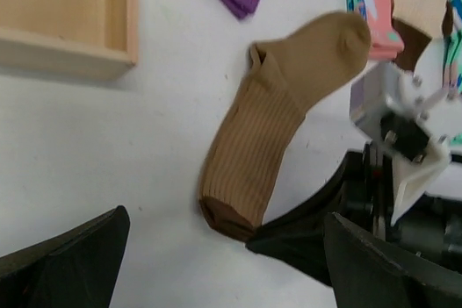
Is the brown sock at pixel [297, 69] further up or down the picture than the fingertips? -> up
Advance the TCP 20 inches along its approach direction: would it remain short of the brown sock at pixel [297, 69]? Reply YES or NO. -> NO
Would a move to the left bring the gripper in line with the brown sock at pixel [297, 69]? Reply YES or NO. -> NO
